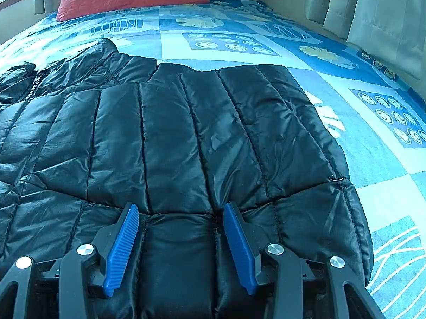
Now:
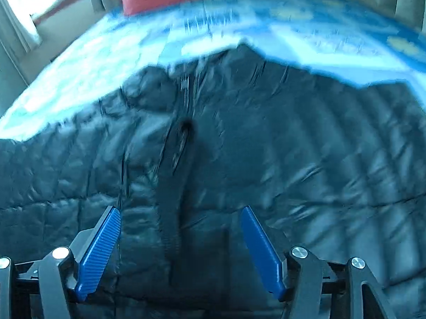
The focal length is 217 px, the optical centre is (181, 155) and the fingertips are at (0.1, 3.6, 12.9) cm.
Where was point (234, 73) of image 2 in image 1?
[81, 65]
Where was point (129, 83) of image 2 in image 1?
[2, 77]
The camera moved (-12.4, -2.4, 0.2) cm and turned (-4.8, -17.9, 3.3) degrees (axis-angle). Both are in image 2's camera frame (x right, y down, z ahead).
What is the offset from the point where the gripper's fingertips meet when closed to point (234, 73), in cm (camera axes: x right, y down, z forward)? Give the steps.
Same point in image 1: (81, 65)
Lens distortion: too large to triangulate
Depth ≈ 24.8 cm
Right of the camera ≈ 6.5 cm
Down from the camera ≈ -10.1 cm
From the fingertips = (right, down, depth) - fingertips = (6.5, -10.1, 24.8) - (0.1, 3.6, 12.9) = (6.4, -13.7, 11.9) cm
Between the fingers? no
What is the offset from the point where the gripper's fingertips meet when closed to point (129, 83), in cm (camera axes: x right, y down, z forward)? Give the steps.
Same point in image 1: (2, 77)
Lens distortion: too large to triangulate
Depth ≈ 28.9 cm
Right of the camera ≈ -7.3 cm
Down from the camera ≈ -10.2 cm
From the fingertips = (right, down, depth) - fingertips = (-7.3, -10.2, 28.9) - (0.1, 3.6, 12.9) = (-7.4, -13.8, 16.0) cm
Between the fingers? no
